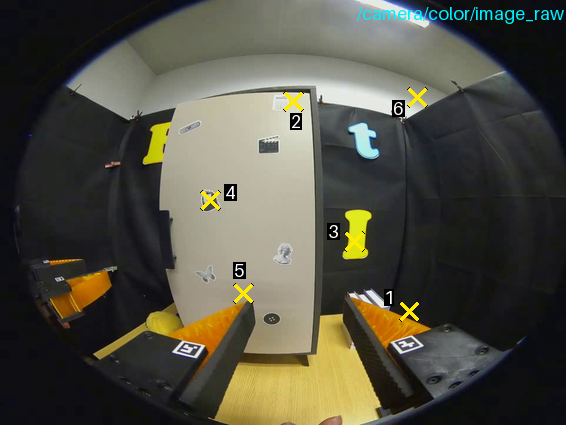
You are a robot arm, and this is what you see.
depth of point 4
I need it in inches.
14.0
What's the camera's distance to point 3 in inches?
37.6
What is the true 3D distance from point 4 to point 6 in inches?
69.9
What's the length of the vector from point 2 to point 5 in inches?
19.2
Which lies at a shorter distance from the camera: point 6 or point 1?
point 1
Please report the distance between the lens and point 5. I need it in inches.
13.8
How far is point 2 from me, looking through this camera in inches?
14.4
